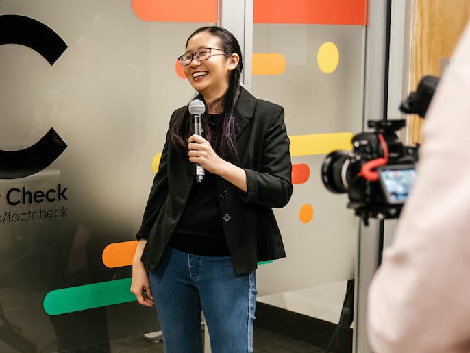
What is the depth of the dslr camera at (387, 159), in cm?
149.6
